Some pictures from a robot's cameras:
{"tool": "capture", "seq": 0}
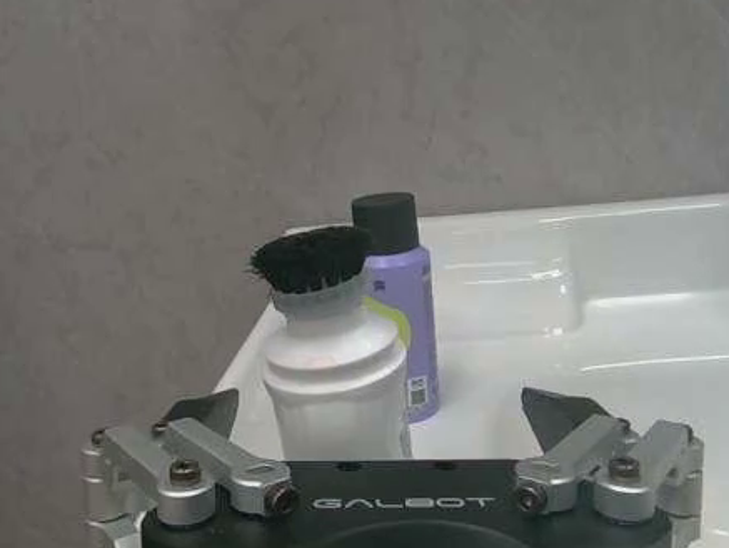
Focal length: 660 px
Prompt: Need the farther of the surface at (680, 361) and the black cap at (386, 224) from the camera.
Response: The surface at (680, 361)

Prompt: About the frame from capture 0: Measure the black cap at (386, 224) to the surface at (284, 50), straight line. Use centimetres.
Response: 22.1 centimeters

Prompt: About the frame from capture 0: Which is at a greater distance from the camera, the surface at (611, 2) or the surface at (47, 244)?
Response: The surface at (47, 244)

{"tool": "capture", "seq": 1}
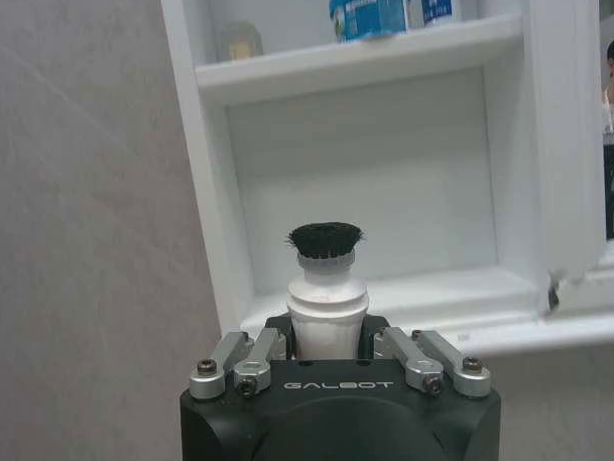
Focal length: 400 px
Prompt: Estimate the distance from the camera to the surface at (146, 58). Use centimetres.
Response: 42.5 centimeters

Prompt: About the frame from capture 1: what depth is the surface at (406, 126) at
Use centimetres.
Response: 41.2 centimeters

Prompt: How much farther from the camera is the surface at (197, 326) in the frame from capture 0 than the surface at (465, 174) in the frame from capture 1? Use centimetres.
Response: 14.4 centimeters

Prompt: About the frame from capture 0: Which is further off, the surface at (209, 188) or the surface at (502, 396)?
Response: The surface at (209, 188)

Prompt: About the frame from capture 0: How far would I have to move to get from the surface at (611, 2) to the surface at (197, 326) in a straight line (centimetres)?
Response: 40.7 centimeters

